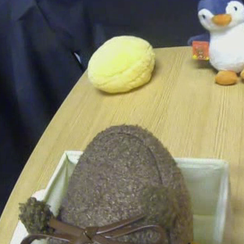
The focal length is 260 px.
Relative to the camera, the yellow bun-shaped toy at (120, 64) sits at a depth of 576 mm.
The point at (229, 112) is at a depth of 481 mm.
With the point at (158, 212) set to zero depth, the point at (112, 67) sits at 458 mm.
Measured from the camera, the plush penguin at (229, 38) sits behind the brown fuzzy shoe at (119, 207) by 367 mm.
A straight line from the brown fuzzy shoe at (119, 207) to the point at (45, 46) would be 1043 mm long.
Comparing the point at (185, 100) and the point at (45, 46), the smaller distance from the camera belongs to the point at (185, 100).
